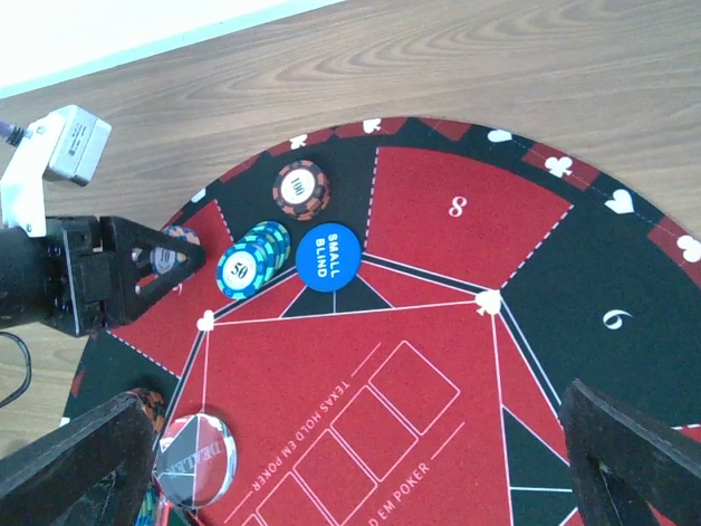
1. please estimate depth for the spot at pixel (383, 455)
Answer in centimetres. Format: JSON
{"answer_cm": 26.0}
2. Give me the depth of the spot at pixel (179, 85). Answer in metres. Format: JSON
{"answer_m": 0.408}
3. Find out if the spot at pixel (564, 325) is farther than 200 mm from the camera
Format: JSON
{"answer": true}
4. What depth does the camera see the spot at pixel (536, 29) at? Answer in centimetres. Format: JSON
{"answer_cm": 29.4}
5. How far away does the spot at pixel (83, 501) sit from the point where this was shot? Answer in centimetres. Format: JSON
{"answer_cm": 7.8}
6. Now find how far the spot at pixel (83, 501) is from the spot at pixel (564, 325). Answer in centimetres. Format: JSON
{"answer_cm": 23.5}
